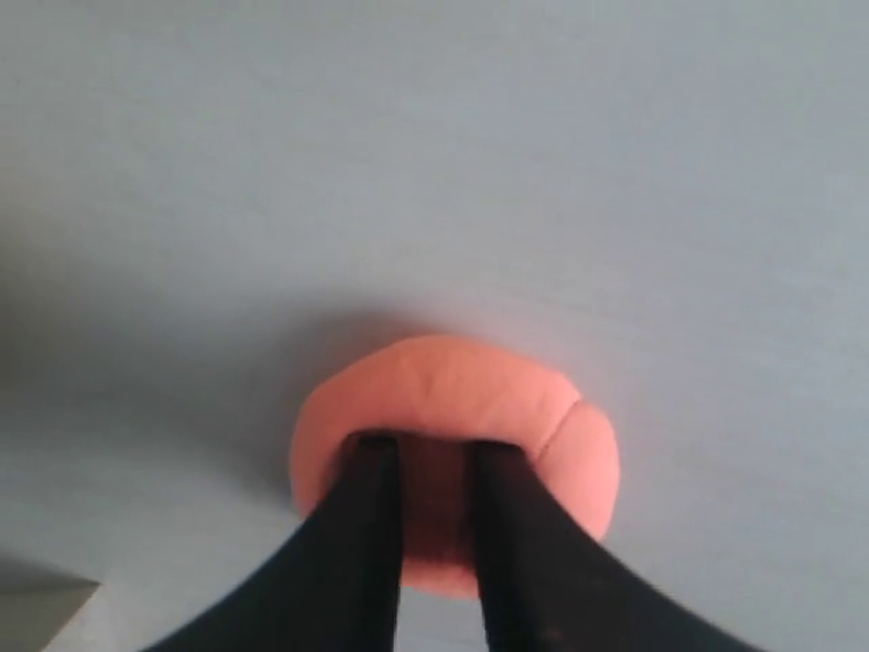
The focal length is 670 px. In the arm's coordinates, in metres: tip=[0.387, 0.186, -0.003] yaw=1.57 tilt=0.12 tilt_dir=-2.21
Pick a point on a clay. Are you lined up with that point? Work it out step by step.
Clay: pixel (448, 382)
Spot straight below the gripper: (441, 486)
Error right in the image ≈ 0.001 m
Error up in the image ≈ 0.021 m
Image right, in the arm's axes = (cos(yaw), sin(yaw)) = (cos(1.57), sin(1.57)) = (0.001, 1.000)
Image up, in the arm's axes = (-sin(yaw), cos(yaw)) = (-1.000, 0.001)
Move = error right * image right + error up * image up = 0.001 * (0.001, 1.000) + 0.021 * (-1.000, 0.001) = (-0.021, 0.001) m
New position = tip + move = (0.387, 0.186) + (-0.021, 0.001) = (0.366, 0.187) m
Distance to move = sqrt((-0.021)^2 + 0.001^2) = 0.021 m
Lined up (within 0.02 m)? 0.021 >= 0.02, so no
